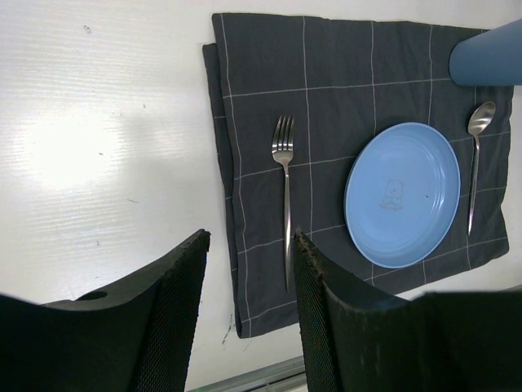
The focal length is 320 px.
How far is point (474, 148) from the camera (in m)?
0.49
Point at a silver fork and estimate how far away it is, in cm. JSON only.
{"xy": [283, 135], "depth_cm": 37.6}
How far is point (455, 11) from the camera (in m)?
0.44
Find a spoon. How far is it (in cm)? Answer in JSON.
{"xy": [481, 118], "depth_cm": 47.8}
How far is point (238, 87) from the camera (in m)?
0.35
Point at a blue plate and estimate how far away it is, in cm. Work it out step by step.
Location: (403, 187)
Edges: (402, 124), (402, 266)
Size in the image = 266 - 124 = 142 px
Real size ≈ 19.8 cm
Distance from the camera = focal length × real size / size in the image = 320 × 19.8 / 142 = 44.6 cm
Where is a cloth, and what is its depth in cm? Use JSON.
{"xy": [352, 79], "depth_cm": 39.8}
